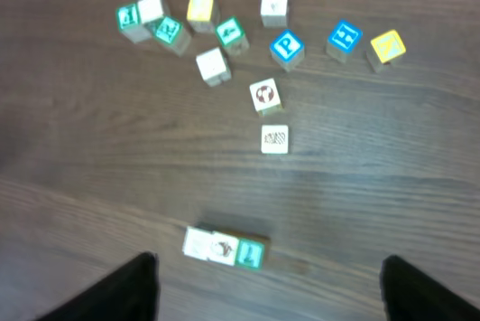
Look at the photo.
Is the small cube at (x=345, y=37) less broad than 0.8 inches?
=> no
Relative to the green-edged cube at (x=230, y=33), is the wooden cube at (x=386, y=50) on the left or the right in the image?
=> right
I need the green-edged cube at (x=230, y=33) at the small cube at (x=345, y=37). Do I move it left or right in the picture?
=> right
